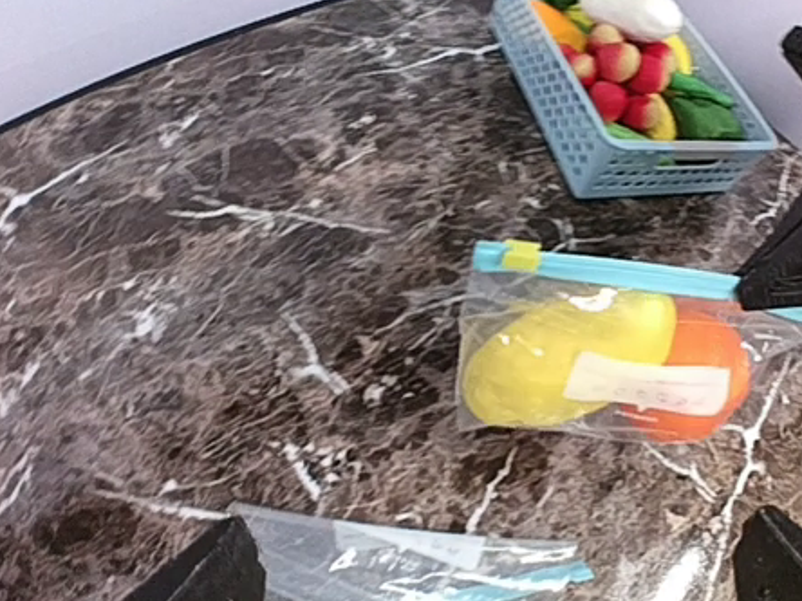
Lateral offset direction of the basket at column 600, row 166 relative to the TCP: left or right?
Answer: right
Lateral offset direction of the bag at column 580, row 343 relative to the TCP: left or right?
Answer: right
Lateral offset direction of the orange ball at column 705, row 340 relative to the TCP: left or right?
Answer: right
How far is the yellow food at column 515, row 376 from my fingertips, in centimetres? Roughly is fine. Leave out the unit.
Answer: 17
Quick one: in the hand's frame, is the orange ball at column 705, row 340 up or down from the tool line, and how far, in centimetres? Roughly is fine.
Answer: 8 down
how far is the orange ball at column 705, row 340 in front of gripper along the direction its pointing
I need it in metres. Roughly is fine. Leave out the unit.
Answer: 0.17
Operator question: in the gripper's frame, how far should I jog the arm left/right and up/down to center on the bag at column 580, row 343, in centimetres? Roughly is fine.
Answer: 4 to the right, 7 down
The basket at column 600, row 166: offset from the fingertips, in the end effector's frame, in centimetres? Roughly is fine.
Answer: 9 to the right, 7 down, 42 forward
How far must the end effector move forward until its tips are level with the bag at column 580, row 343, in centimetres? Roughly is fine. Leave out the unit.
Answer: 16
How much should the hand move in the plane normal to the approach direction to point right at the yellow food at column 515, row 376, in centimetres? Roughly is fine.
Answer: 1 to the right, 8 down
